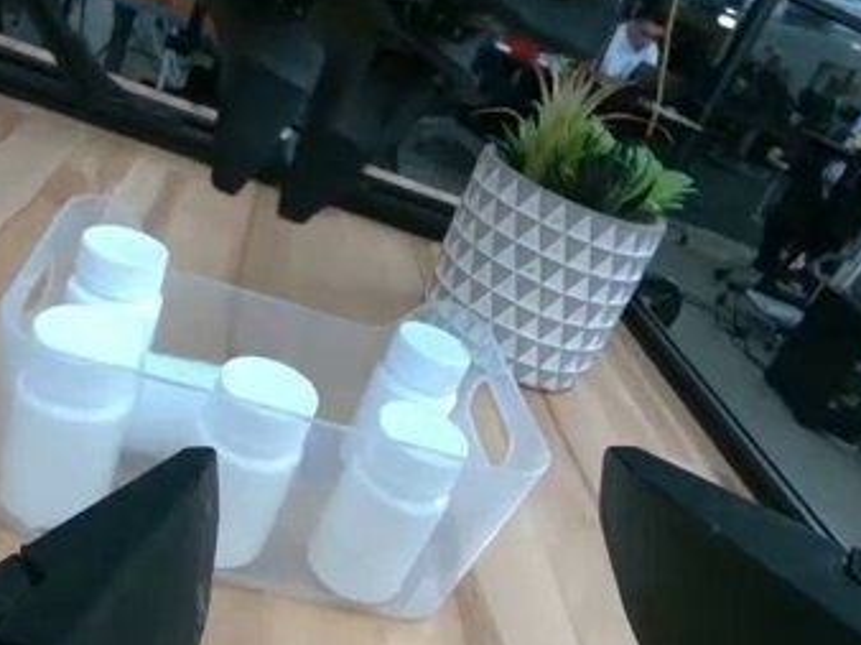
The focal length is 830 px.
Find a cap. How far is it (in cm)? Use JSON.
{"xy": [426, 355], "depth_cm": 32.4}
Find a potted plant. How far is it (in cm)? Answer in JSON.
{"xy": [556, 228], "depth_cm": 50.2}
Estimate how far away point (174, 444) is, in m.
0.277
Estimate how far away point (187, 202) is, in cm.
62.2
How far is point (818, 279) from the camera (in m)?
3.574
